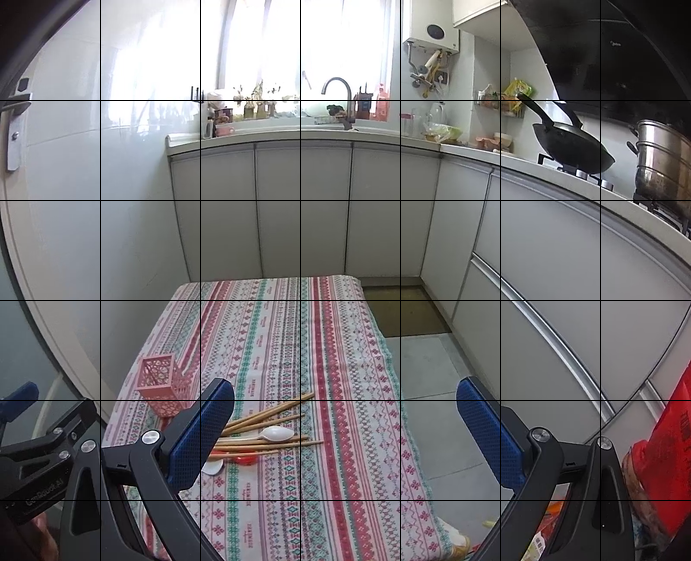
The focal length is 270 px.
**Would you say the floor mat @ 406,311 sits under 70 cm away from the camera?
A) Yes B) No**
B

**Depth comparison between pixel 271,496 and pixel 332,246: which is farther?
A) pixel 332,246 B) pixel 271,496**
A

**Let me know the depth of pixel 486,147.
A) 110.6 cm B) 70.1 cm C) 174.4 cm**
A

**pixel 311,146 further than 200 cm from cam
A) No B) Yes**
A

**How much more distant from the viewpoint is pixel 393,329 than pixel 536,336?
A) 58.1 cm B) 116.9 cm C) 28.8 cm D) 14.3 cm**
A

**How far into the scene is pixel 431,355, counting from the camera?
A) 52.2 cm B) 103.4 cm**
B

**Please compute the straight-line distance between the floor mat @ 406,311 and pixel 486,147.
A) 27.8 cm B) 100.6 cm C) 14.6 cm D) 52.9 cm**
B

